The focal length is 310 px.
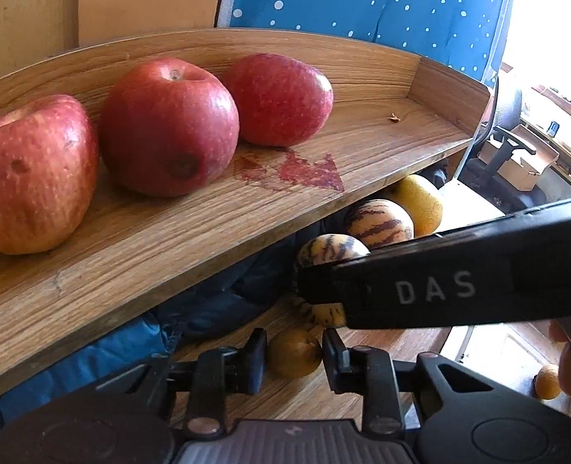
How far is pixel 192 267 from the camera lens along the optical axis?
115 millimetres

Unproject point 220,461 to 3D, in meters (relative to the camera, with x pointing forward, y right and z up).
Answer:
(0.046, -0.013, -0.043)

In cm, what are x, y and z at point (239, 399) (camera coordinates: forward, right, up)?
(13.9, -2.4, -8.5)

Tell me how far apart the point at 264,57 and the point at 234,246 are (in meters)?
0.109

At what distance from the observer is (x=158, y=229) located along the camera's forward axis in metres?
0.124

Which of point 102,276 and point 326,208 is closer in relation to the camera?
point 102,276

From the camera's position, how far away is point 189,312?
14.0 centimetres

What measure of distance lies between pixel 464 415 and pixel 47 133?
0.488 feet

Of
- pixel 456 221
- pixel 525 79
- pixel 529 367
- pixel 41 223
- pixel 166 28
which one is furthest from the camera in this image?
pixel 525 79

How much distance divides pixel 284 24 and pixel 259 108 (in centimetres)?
10.0

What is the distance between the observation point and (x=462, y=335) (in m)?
0.177

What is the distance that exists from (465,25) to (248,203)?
1.351 feet

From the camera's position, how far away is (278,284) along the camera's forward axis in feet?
0.602

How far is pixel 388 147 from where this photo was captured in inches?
9.06

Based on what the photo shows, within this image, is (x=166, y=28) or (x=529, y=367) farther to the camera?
(x=529, y=367)

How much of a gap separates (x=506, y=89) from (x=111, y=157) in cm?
169.7

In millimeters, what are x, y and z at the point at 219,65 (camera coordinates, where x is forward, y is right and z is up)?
(174, -42, 107)

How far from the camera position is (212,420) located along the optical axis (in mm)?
59

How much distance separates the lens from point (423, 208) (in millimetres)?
224

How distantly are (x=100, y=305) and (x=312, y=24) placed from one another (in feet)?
0.800

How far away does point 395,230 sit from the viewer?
0.190 m

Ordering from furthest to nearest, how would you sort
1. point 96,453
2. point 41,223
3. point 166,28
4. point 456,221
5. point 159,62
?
point 456,221 > point 166,28 > point 159,62 > point 41,223 > point 96,453

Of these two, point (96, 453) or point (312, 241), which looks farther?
point (312, 241)
